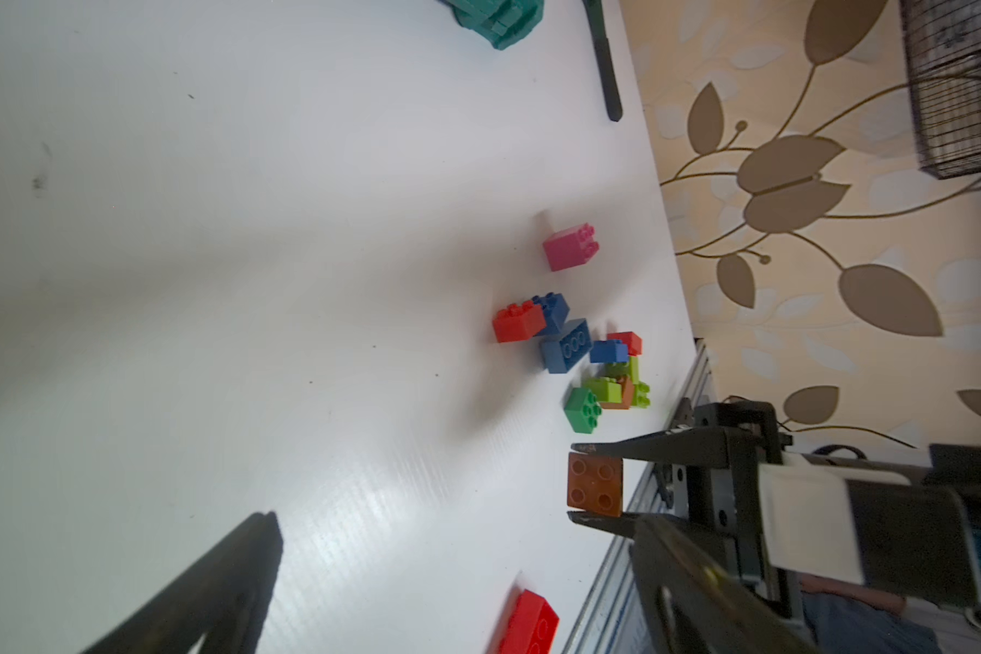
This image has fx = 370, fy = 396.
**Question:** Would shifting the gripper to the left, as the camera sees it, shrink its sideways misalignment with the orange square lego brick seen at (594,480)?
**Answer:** no

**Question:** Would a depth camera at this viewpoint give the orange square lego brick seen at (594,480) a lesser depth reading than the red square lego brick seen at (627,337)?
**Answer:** yes

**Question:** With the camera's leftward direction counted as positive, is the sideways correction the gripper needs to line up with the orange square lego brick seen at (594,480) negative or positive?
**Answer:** negative

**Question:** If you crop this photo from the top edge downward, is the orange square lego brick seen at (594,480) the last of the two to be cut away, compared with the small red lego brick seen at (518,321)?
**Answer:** yes

